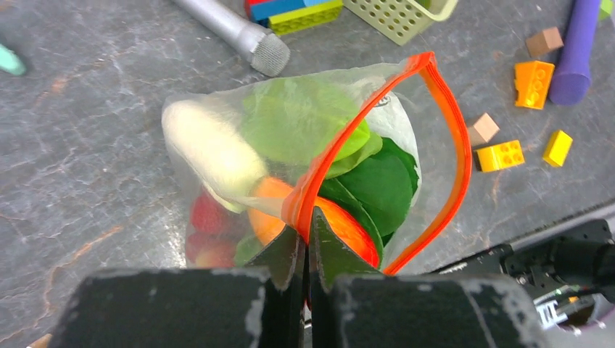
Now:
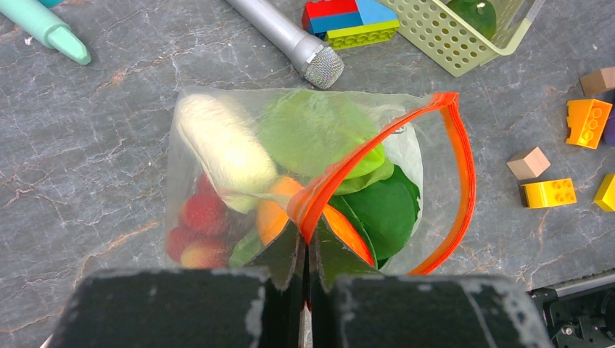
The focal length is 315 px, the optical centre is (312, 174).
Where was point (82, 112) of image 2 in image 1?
[25, 124]
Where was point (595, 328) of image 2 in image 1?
[545, 274]
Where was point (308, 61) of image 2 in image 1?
[252, 50]
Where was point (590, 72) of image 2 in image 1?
[535, 33]
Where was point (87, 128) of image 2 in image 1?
[33, 141]
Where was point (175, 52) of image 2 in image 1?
[115, 53]
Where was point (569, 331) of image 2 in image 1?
[523, 281]
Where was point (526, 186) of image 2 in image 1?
[478, 152]
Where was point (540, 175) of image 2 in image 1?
[491, 140]
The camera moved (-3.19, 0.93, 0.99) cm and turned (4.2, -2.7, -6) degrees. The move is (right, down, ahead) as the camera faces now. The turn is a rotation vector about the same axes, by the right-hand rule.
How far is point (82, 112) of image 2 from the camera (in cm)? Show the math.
Match in image 1: (25, 124)
Lens distortion: small
Without the rotation = (25, 124) rotated by (-4.2, 2.7, 6) degrees = (59, 122)
Disparity in x = 59 - 82 = -23 px
Pixels from centre = 59 - 312 = -253 px
Depth = (focal length * move right - pixels from centre * move ahead) / disparity = (315 * (-3.19) - (-253) * 0.99) / (-23) = (-1004.85 - (-250.47)) / (-23) = -754.38 / (-23) = 32.8 cm
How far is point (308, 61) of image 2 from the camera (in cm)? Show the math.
Match in image 1: (252, 50)
Lens distortion: small
Without the rotation = (252, 50) rotated by (-4.2, 2.7, 6) degrees = (280, 72)
Disparity in x = 280 - 308 = -28 px
Pixels from centre = 280 - 312 = -32 px
Depth = (focal length * move right - pixels from centre * move ahead) / disparity = (315 * (-3.19) - (-32) * 0.99) / (-28) = (-1004.85 - (-31.68)) / (-28) = -973.17 / (-28) = 34.8 cm
